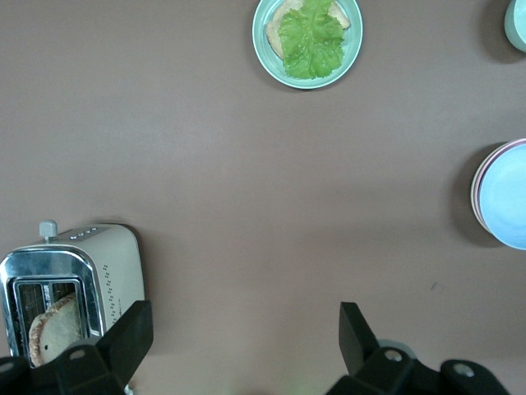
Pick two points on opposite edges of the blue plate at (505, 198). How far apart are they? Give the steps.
Actual size ≈ 16.4 cm
Edges: (502, 153), (502, 242)
Apparent size = 242 - 153 = 89 px
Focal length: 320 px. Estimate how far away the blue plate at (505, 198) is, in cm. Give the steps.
Distance from the camera = focal length * actual size / apparent size = 320 * 16.4 / 89 = 59.0 cm
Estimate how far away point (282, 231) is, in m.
0.64
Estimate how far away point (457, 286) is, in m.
0.65
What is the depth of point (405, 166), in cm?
62.1
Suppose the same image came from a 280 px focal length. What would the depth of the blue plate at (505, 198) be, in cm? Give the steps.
Distance from the camera = focal length * actual size / apparent size = 280 * 16.4 / 89 = 51.6 cm
